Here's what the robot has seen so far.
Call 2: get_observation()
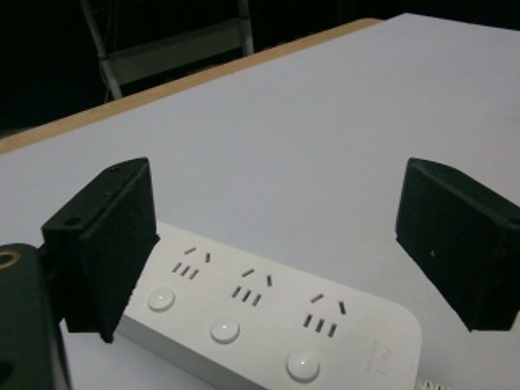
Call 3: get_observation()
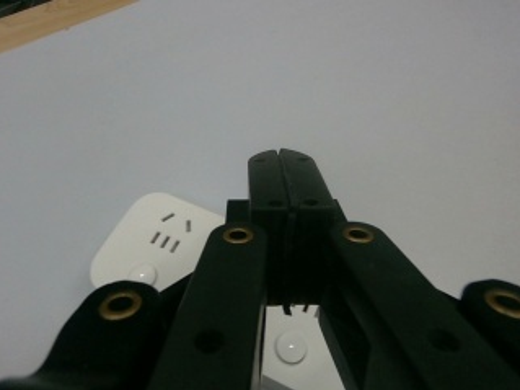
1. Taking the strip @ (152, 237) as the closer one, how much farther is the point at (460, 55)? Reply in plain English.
The distance from the camera to the point at (460, 55) minus the distance to the strip @ (152, 237) comes out to 143mm.
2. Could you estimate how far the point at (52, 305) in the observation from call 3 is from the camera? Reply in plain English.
Seen from the camera, the point at (52, 305) in the observation from call 3 lies at a depth of 209mm.
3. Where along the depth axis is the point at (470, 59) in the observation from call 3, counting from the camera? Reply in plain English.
The point at (470, 59) in the observation from call 3 appears at a camera distance of 341mm.
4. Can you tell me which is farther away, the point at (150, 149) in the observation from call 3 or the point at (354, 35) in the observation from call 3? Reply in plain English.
Measured from the camera, the farther of the point at (150, 149) in the observation from call 3 and the point at (354, 35) in the observation from call 3 is the point at (354, 35) in the observation from call 3.
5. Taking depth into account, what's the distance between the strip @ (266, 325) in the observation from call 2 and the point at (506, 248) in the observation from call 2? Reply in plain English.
Measured point to point, the strip @ (266, 325) in the observation from call 2 and the point at (506, 248) in the observation from call 2 are 130mm apart.
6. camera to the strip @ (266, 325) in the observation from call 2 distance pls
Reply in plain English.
The distance from the camera to the strip @ (266, 325) in the observation from call 2 is 181mm.
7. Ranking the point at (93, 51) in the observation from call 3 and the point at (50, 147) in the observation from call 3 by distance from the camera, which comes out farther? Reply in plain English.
For the point at (93, 51) in the observation from call 3 versus the point at (50, 147) in the observation from call 3, the deeper object is the point at (93, 51) in the observation from call 3.
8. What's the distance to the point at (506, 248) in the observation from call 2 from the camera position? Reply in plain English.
The point at (506, 248) in the observation from call 2 is at a depth of 74mm.
